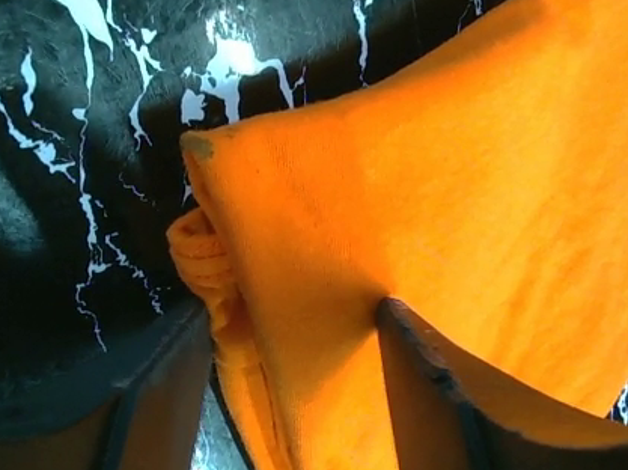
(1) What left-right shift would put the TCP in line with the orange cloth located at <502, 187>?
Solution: Right 61 mm.
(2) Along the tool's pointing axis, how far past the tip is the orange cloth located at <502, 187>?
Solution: Roughly 41 mm.
